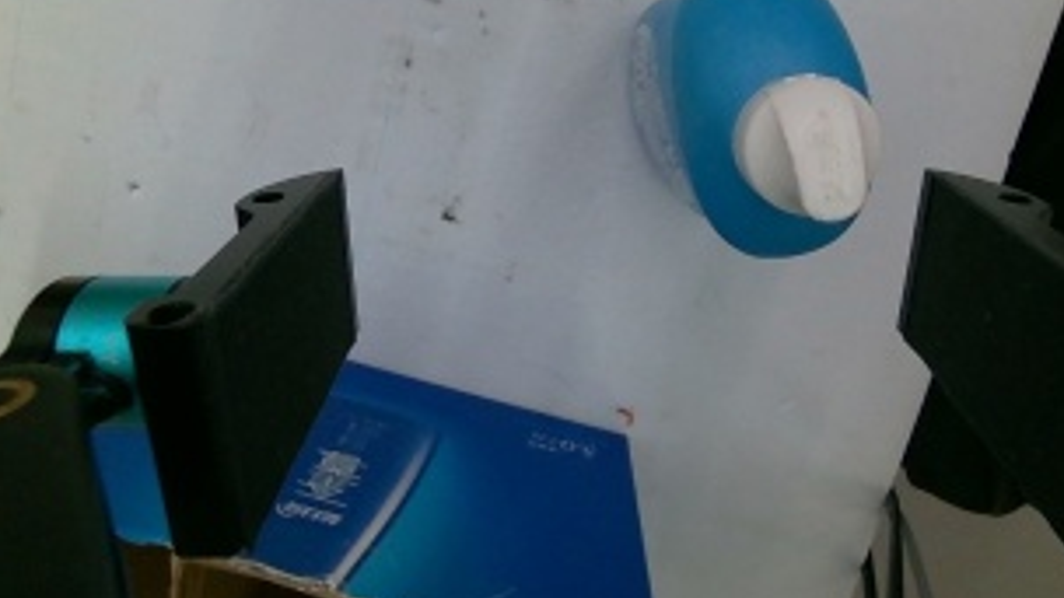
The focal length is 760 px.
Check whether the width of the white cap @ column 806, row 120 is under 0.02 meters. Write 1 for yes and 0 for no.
0
